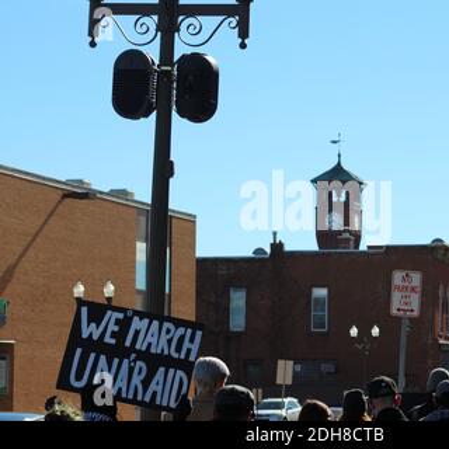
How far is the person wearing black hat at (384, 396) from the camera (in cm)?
899.2
